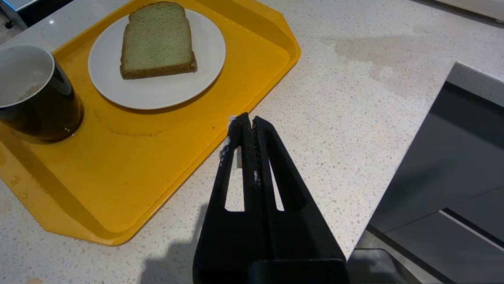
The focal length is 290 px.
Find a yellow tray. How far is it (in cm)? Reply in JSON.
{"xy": [128, 194], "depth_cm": 33.7}
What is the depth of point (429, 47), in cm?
45.4
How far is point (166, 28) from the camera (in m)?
0.434
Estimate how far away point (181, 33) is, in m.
0.431
